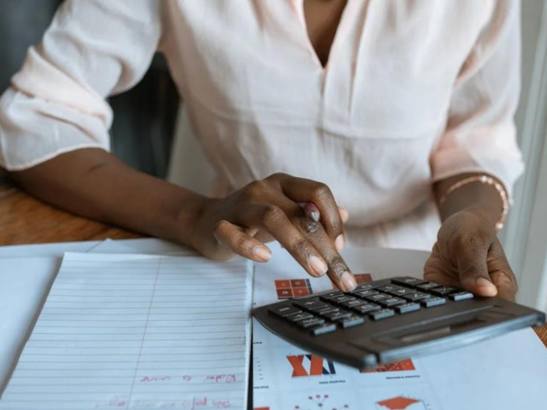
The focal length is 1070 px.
Give me the range from the camera to the gold bracelet. (in m) Digits only.
1.008
Seen from the camera, which is farther off, the spot at <444, 158> or the calculator?
spot at <444, 158>
Estimate depth: the lined notebook paper. (in m) Digits only.
0.684
